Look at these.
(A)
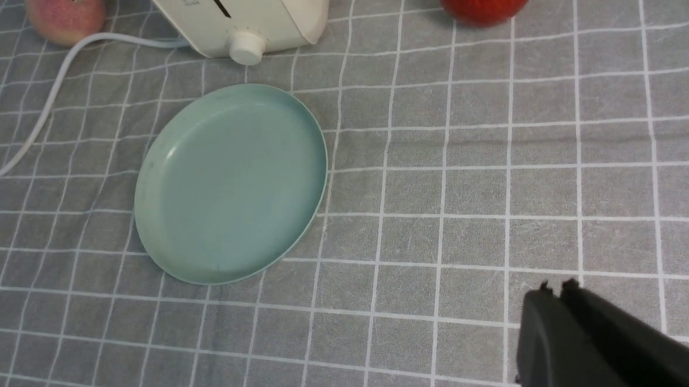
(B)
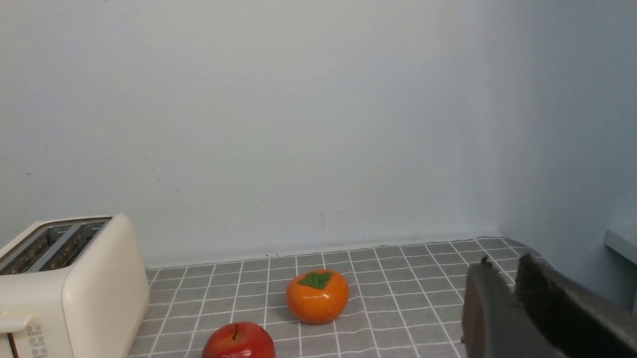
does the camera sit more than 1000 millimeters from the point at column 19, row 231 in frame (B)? nope
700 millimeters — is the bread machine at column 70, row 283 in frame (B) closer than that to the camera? yep
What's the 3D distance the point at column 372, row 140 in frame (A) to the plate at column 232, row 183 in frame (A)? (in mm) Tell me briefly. Straight line: 133 millimeters.
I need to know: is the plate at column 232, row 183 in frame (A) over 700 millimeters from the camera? nope
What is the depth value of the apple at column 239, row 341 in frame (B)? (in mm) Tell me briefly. Around 492 millimeters.
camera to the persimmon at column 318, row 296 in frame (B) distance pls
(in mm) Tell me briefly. 592 millimeters or so.
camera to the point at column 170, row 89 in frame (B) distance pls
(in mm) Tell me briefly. 710 millimeters or so.
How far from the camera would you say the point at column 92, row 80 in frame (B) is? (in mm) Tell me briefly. Roughly 697 millimeters from the viewpoint.
